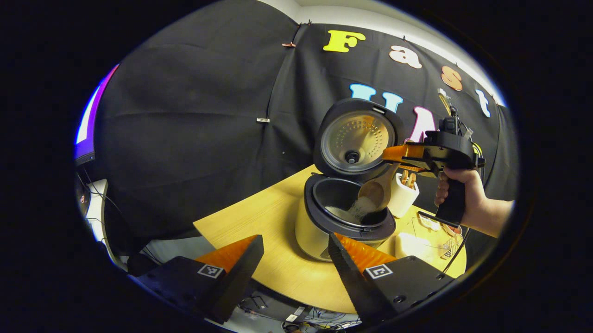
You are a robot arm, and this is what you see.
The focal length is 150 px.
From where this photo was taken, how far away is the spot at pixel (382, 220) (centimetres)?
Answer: Approximately 29.0 cm.
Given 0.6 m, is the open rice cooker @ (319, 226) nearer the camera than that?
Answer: Yes
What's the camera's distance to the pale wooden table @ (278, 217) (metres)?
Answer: Somewhere near 0.441 m.
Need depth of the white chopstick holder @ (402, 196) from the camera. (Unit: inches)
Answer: Estimated at 20.0 in.
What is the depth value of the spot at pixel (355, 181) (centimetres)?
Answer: 44.3 cm or so.
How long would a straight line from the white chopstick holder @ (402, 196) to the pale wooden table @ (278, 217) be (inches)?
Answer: Straight line: 20.4 in.
